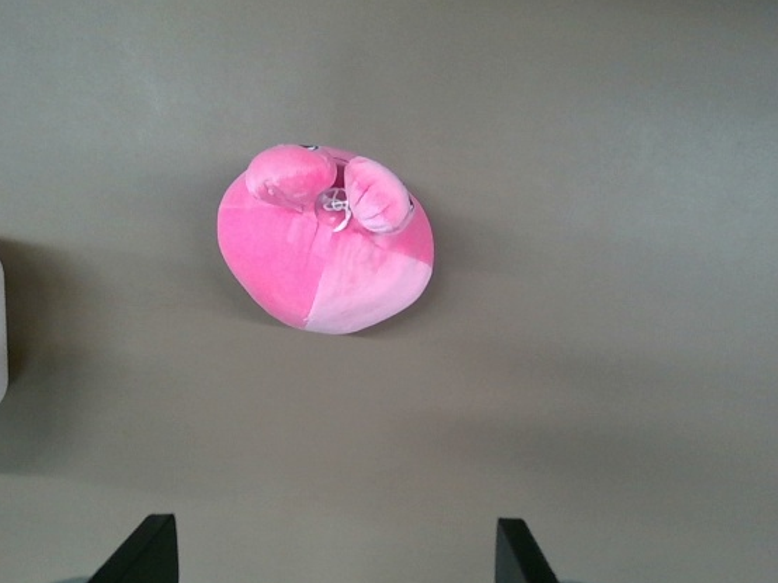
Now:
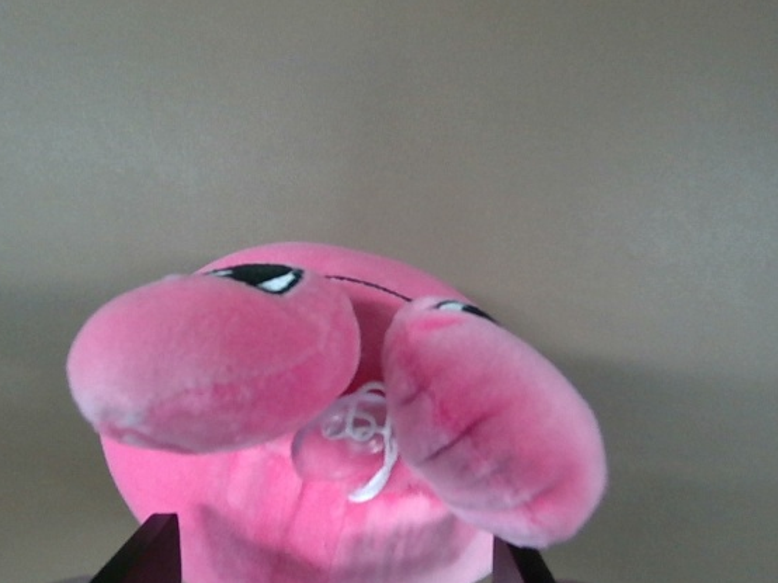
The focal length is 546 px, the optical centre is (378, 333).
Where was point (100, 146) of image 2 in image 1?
[198, 95]
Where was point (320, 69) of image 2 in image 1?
[320, 53]
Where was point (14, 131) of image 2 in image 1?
[151, 86]
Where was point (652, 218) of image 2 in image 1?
[500, 140]
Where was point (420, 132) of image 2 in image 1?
[374, 90]
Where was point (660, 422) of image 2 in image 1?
[505, 254]
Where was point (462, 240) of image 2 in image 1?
[397, 151]
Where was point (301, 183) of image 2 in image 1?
[309, 118]
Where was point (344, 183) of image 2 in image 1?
[333, 118]
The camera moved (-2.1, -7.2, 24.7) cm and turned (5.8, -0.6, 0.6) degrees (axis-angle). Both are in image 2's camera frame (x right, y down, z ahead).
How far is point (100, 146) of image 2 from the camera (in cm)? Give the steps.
Match in image 1: (198, 95)
Lens distortion: small
With the camera's turn undone = (198, 95) rotated by (-5.8, 0.6, -0.6) degrees = (209, 161)
Disparity in x = 209 - 100 = 109 px
Pixels from centre = 209 - 378 = -169 px
Depth = (focal length · move right - pixels from centre · move ahead) / disparity = (546 · (-2.1) - (-169) · 24.7) / 109 = (-1146.6 - (-4174.3)) / 109 = 3027.7 / 109 = 27.8 cm
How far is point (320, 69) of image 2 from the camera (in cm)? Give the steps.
Match in image 1: (320, 53)
Lens distortion: small
With the camera's turn undone = (320, 53) rotated by (-5.8, 0.6, -0.6) degrees = (326, 120)
Disparity in y = 120 - 69 = 51 px
Pixels from centre = 120 - 333 = -213 px
Depth = (focal length · move down - pixels from centre · move ahead) / disparity = (546 · (-7.2) - (-213) · 24.7) / 51 = (-3931.2 - (-5261.1)) / 51 = 1329.9 / 51 = 26.1 cm
